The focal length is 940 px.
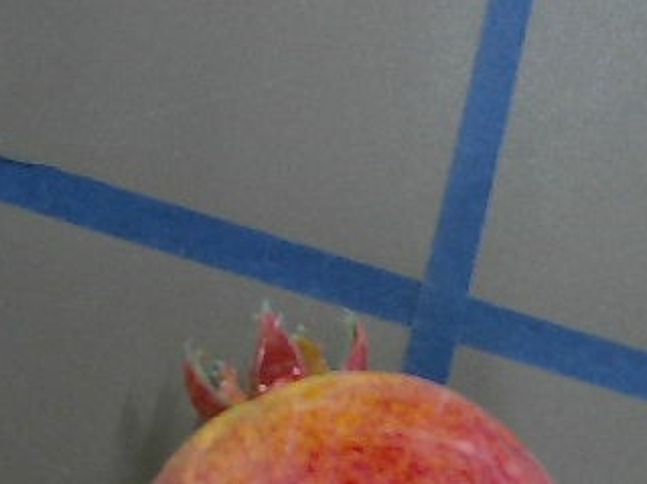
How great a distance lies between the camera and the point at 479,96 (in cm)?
20.7

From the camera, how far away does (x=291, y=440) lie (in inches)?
5.25

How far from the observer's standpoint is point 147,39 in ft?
0.64

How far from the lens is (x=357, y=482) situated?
5.06 inches

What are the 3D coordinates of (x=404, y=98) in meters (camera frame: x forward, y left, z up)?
(0.204, -0.018, 0.031)

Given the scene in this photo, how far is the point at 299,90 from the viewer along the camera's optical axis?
0.20m

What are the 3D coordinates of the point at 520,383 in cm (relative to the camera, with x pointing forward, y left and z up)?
(20.0, -4.1, -2.9)

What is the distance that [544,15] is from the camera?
21.2cm

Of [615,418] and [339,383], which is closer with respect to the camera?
[339,383]

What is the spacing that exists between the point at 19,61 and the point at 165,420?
0.08 m

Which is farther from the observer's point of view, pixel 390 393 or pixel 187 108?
pixel 187 108

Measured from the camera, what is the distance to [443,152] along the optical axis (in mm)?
204

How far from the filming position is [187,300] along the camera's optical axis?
19.0cm

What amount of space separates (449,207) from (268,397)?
7.5 centimetres

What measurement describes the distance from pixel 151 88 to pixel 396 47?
5.5 cm

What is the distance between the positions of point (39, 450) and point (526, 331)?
102 mm

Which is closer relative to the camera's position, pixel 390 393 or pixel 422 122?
pixel 390 393

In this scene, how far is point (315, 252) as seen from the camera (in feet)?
0.64

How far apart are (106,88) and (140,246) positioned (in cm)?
3.4

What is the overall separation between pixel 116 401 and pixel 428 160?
0.08 metres

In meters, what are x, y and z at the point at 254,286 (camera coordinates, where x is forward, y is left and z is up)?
(0.193, 0.014, -0.009)
